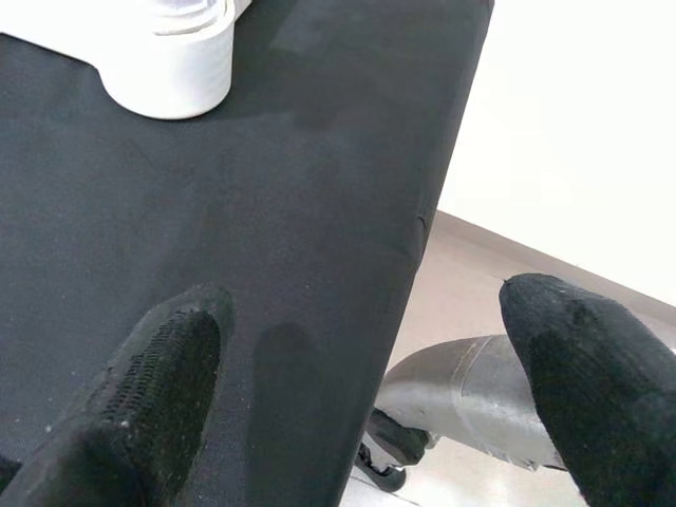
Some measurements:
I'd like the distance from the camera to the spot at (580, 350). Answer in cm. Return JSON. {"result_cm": 7.3}
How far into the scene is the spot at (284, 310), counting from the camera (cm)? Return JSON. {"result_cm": 17.4}
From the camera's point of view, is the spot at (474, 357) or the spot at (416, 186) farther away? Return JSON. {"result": "spot at (474, 357)"}
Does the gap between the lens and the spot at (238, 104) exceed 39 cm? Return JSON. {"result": false}
